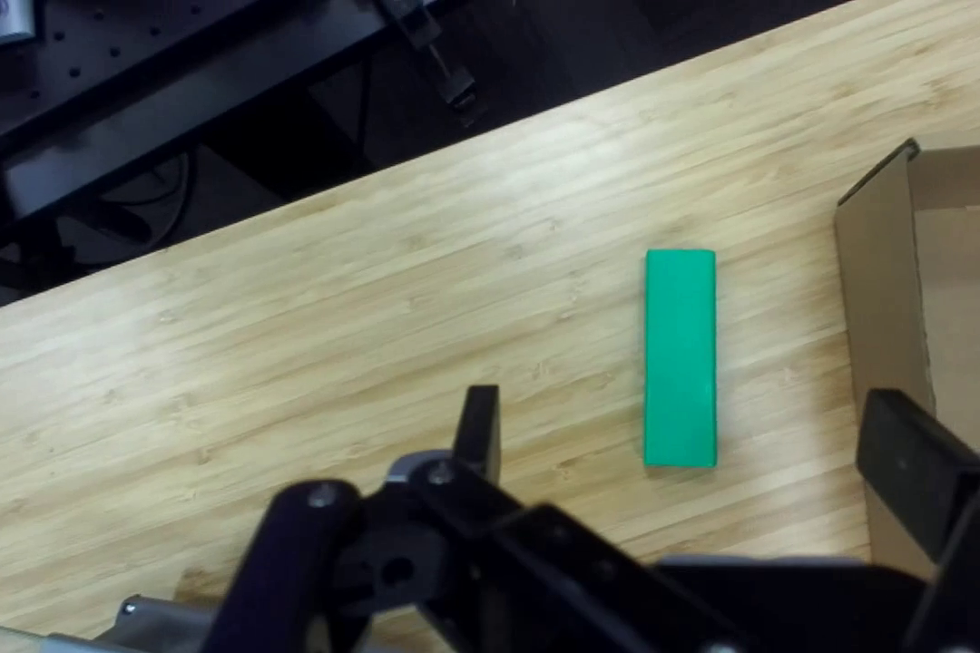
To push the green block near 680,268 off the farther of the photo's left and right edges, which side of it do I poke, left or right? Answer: Right
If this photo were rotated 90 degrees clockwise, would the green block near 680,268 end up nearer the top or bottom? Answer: Bottom
